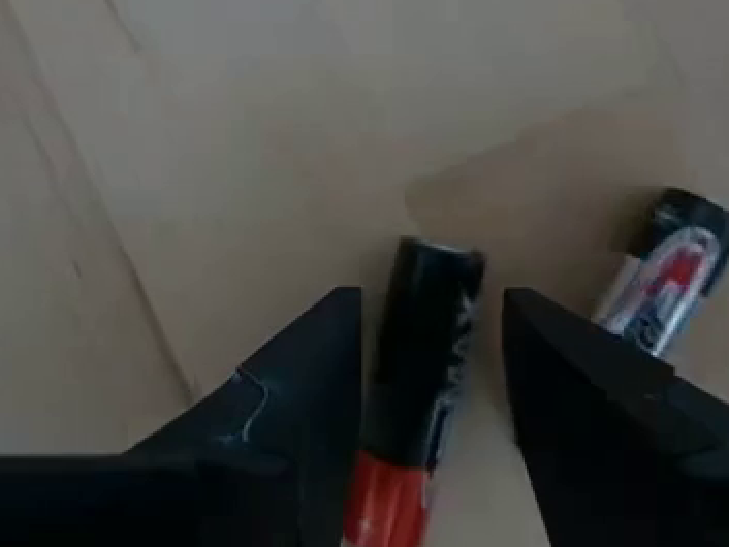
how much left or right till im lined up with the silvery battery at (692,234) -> 4.0 cm right.
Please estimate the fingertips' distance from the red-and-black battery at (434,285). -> About 0.9 cm.
